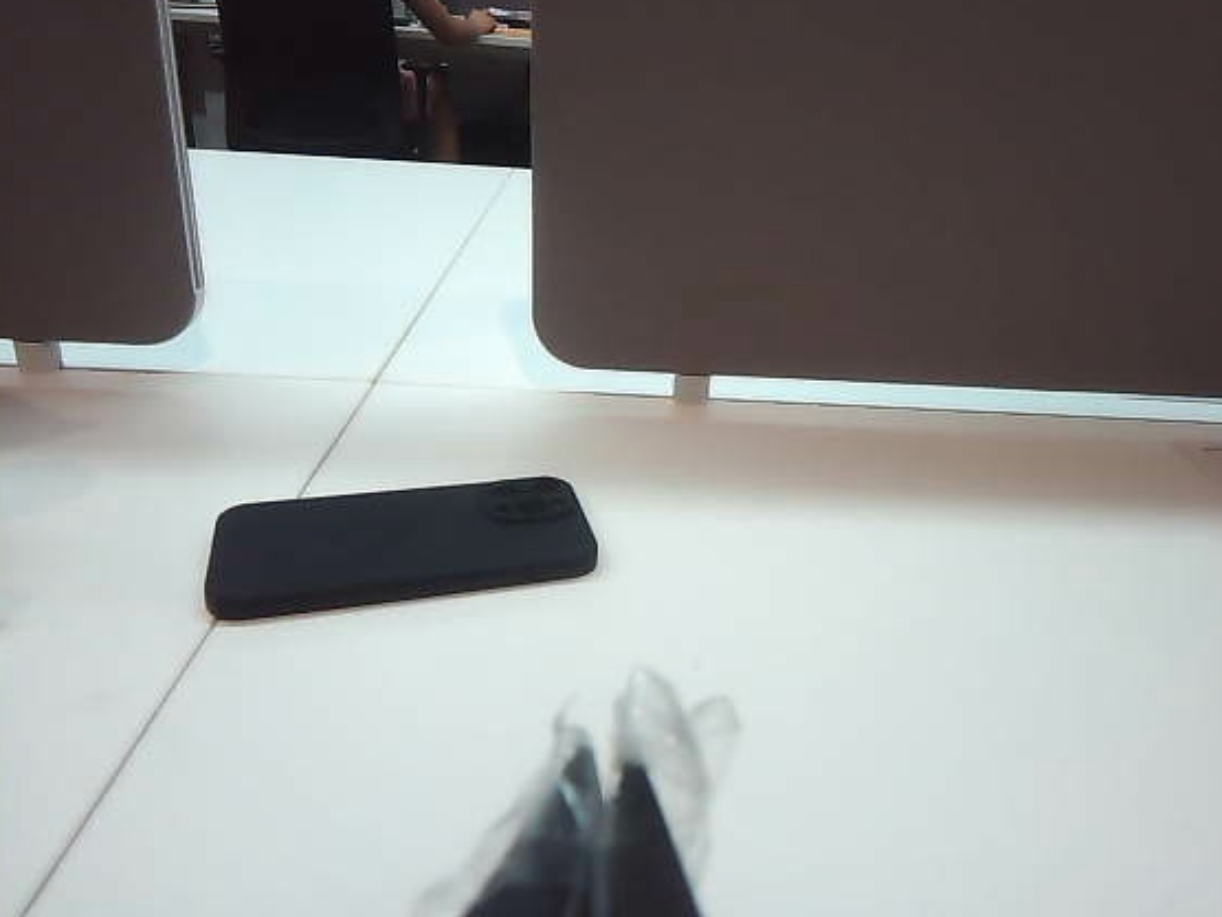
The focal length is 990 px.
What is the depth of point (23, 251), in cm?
56.2
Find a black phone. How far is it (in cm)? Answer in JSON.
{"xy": [332, 553], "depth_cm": 43.2}
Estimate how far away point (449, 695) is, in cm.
37.0
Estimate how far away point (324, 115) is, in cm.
276.1
